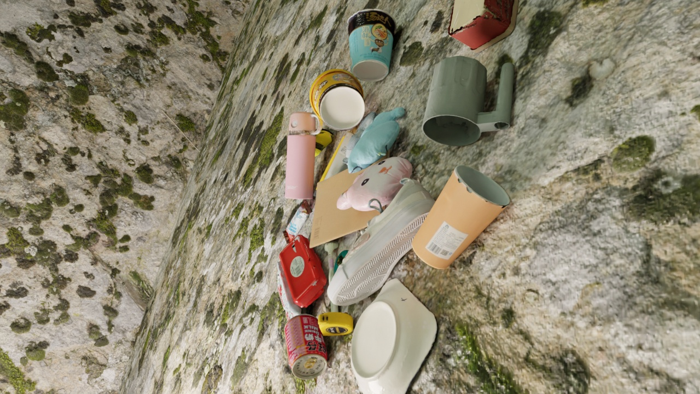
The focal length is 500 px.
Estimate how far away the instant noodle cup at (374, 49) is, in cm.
106.3
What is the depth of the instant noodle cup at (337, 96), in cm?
105.6
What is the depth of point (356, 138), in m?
0.996
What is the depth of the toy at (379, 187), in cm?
85.3
